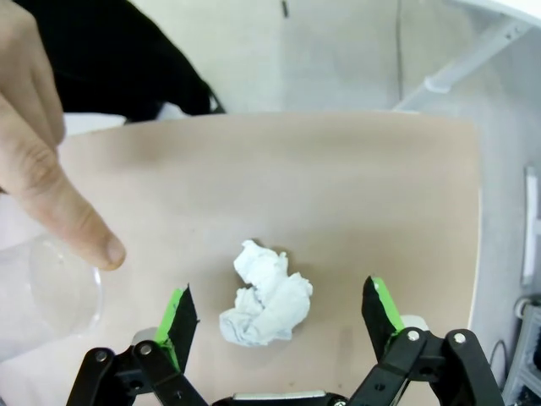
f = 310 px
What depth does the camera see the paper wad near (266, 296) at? 15.7 cm.
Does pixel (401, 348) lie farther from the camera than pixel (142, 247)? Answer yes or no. No.
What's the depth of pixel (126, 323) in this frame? 20.0 cm.
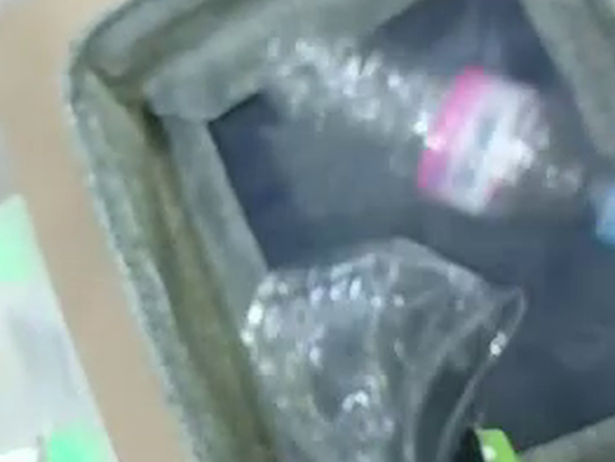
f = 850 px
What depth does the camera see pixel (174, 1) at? 36.6 cm.
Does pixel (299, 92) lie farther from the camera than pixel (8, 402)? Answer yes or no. No.
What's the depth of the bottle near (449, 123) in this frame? 37.5 cm.
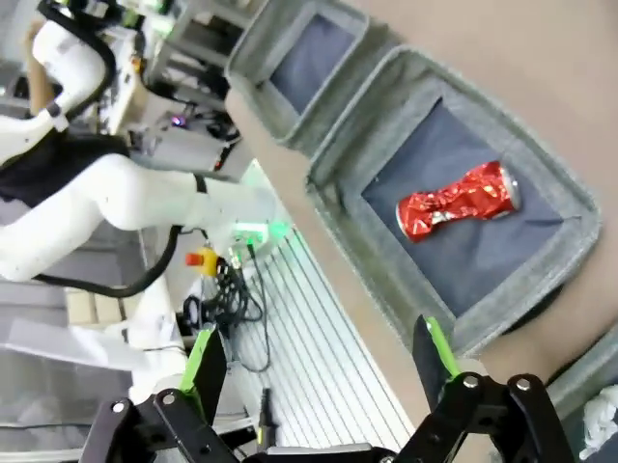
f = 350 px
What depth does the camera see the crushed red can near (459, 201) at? 32.8 cm.
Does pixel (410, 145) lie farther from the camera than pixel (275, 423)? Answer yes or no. No.
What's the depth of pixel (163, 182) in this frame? 63.2 cm.
